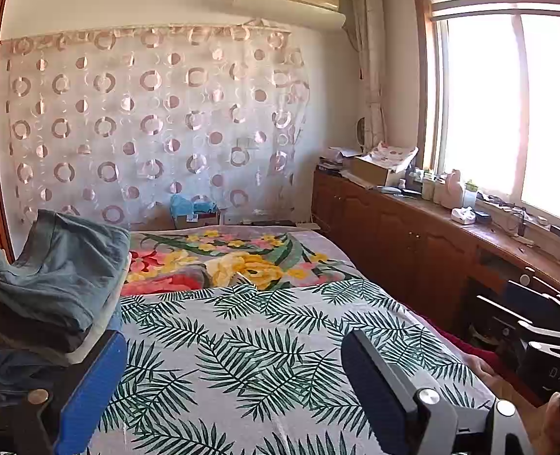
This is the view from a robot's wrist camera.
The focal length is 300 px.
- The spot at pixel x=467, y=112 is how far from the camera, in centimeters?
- 159.5 centimeters
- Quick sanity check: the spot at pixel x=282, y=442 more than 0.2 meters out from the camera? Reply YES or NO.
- YES
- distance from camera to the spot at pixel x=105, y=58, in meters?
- 1.549 meters
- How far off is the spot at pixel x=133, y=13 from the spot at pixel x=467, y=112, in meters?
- 2.283 meters
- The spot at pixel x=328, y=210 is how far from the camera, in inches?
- 89.2 inches
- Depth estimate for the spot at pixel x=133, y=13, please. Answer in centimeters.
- 152.5 centimeters
